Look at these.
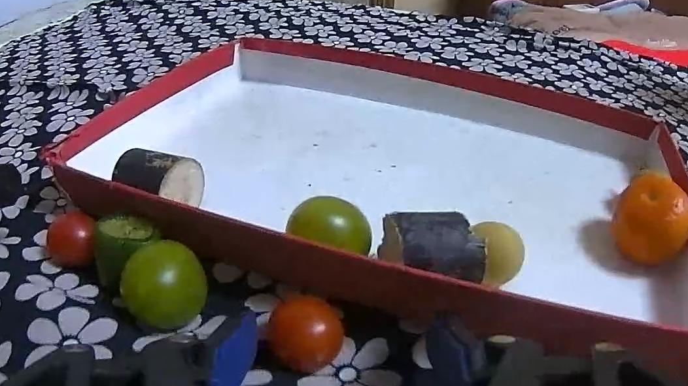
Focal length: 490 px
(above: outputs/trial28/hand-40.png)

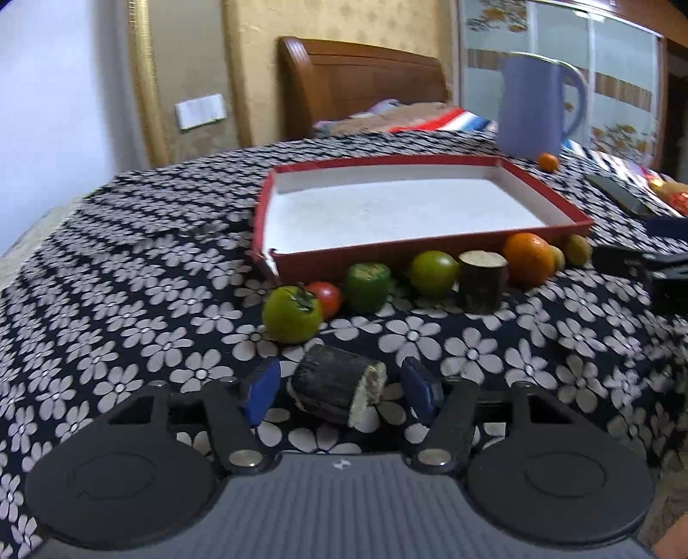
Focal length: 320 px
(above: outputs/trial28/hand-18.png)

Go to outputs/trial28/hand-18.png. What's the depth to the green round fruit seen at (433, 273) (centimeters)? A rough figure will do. Along the camera's viewing axis, the green round fruit seen at (433, 273) is 21 cm out.
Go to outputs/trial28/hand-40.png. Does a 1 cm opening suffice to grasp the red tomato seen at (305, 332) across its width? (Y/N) N.
